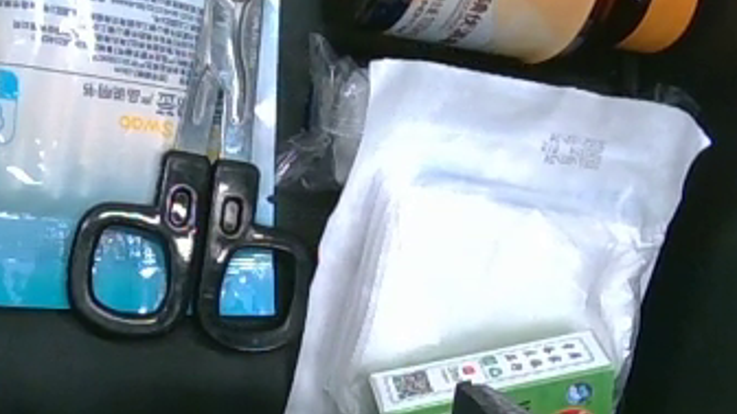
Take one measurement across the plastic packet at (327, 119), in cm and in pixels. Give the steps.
Actual size ≈ 3.5 cm
Endpoints: (309, 188), (344, 57)
Size in the image = √((344 − 309)² + (188 − 57)²) = 136 px
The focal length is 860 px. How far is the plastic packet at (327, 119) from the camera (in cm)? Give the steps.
Depth = focal length × actual size / size in the image = 860 × 3.5 / 136 = 22.1 cm
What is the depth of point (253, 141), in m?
0.218
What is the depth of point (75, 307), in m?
0.204
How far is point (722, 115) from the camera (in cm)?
22.5
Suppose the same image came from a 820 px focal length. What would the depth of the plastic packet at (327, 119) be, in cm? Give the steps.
Depth = focal length × actual size / size in the image = 820 × 3.5 / 136 = 21.1 cm
